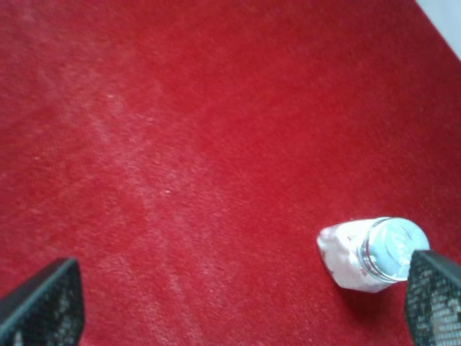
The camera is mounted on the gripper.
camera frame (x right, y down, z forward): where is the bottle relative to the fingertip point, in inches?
(2.5, 0.4, 4.0)
